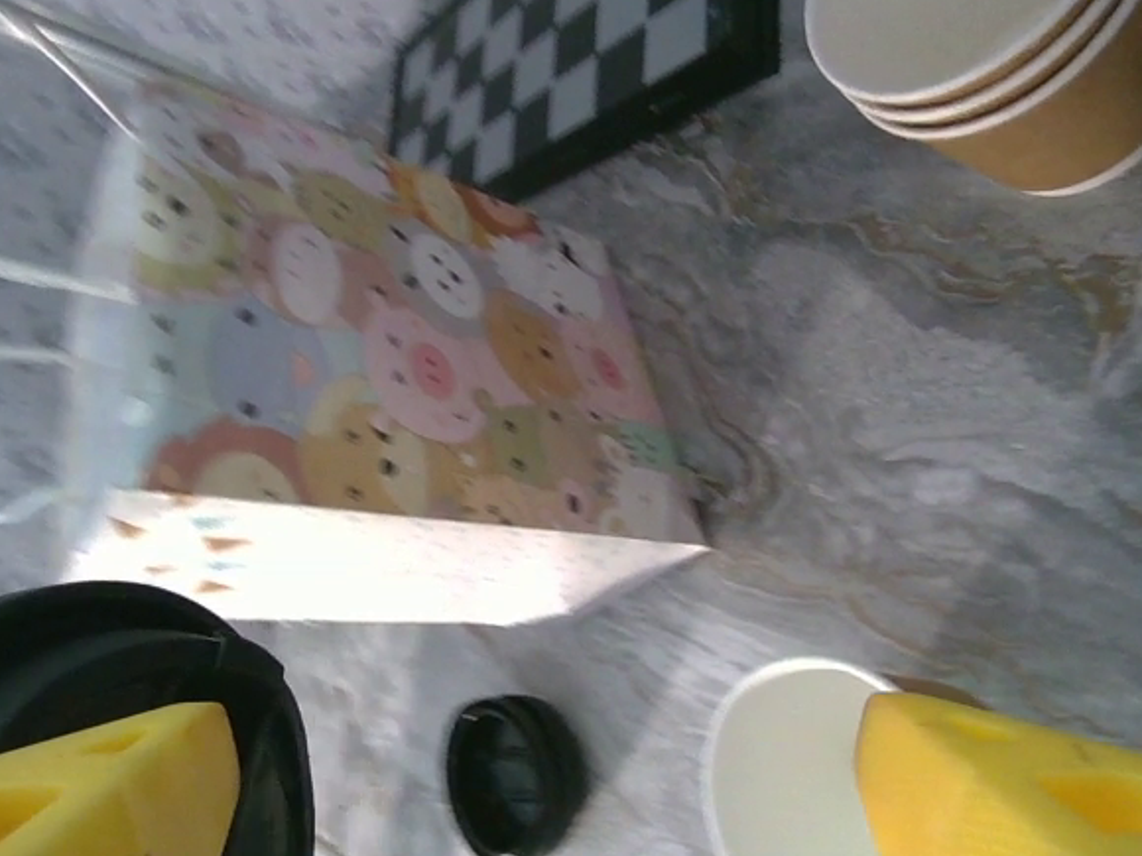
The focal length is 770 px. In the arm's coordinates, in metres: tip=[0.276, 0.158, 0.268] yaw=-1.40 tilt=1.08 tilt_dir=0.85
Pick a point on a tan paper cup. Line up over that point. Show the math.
Tan paper cup: pixel (896, 38)
Spot straight below the gripper: (1137, 697)
Error right in the image ≈ 0.009 m, after correcting for the viewing angle (in raw pixels, the point is left of the landing spot)
Error up in the image ≈ 0.188 m
Image right, in the arm's axes = (cos(yaw), sin(yaw)) = (cos(-1.40), sin(-1.40)) = (0.170, -0.985)
Image up, in the arm's axes = (-sin(yaw), cos(yaw)) = (0.985, 0.170)
Move = error right × image right + error up × image up = 0.009 × (0.170, -0.985) + 0.188 × (0.985, 0.170) = (0.187, 0.023) m
Target = tip + move = (0.276, 0.158) + (0.187, 0.023) = (0.463, 0.181) m
Length of the move = √(0.187² + 0.023²) = 0.188 m
Already lined up (within 0.02 m)? 0.188 ≥ 0.02, so no
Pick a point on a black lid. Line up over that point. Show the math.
Black lid: pixel (516, 758)
Spot straight below the gripper: (1137, 697)
Error right in the image ≈ -0.299 m
Error up in the image ≈ -0.031 m
Image right, in the arm's axes = (cos(yaw), sin(yaw)) = (cos(-1.40), sin(-1.40)) = (0.170, -0.985)
Image up, in the arm's axes = (-sin(yaw), cos(yaw)) = (0.985, 0.170)
Move = error right × image right + error up × image up = -0.299 × (0.170, -0.985) + (-0.031) × (0.985, 0.170) = (-0.081, 0.289) m
Target = tip + move = (0.276, 0.158) + (-0.081, 0.289) = (0.195, 0.447) m
Length of the move = √((-0.081)² + 0.289²) = 0.300 m
Already lined up (within 0.02 m)? 0.300 ≥ 0.02, so no
